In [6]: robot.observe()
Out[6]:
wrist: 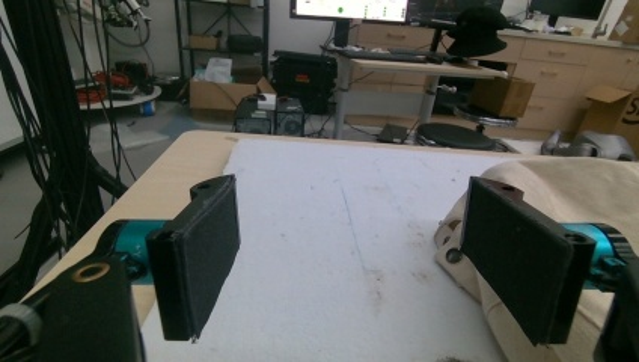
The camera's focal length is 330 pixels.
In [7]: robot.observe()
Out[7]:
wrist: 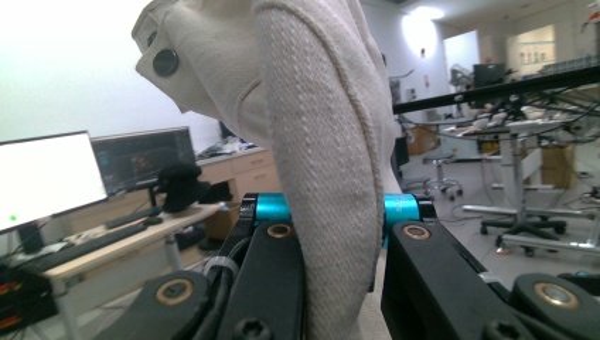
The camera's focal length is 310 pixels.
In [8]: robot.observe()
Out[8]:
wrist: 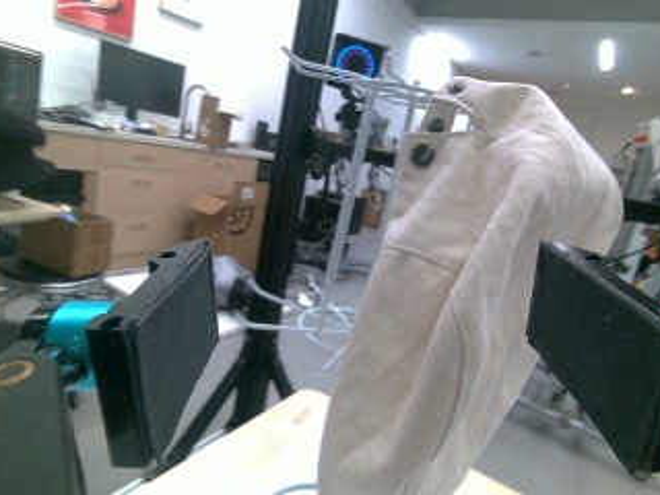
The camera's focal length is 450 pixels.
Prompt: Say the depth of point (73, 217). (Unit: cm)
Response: 142.2

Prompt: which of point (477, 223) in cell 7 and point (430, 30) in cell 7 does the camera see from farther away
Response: point (430, 30) in cell 7

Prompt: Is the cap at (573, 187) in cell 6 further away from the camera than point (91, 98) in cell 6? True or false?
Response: False.

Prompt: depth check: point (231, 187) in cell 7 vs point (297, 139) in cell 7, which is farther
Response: point (231, 187) in cell 7

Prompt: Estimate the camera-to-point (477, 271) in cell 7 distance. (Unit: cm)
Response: 6.5

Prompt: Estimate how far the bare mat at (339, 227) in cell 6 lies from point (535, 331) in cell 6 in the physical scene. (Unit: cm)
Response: 21.9

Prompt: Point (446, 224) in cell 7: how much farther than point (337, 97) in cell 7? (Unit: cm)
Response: 242.1

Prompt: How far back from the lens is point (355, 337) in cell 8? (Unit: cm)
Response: 22.1

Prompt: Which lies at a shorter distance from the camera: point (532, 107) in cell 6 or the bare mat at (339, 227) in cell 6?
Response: bare mat at (339, 227) in cell 6

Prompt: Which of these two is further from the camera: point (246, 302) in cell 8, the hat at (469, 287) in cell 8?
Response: point (246, 302) in cell 8

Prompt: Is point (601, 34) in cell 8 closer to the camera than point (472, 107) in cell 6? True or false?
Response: False.

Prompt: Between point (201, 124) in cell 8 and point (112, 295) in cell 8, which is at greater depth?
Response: point (201, 124) in cell 8

